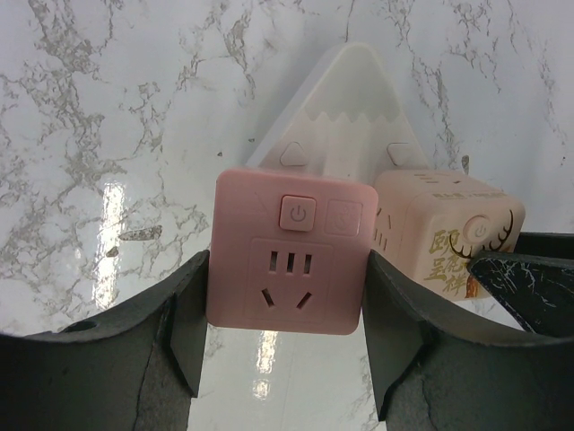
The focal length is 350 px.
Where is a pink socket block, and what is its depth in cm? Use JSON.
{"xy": [291, 233], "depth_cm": 12.6}
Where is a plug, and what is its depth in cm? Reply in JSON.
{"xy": [439, 217], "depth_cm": 15.7}
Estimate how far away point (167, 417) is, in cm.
8.8
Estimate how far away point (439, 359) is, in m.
0.068
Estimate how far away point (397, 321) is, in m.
0.094
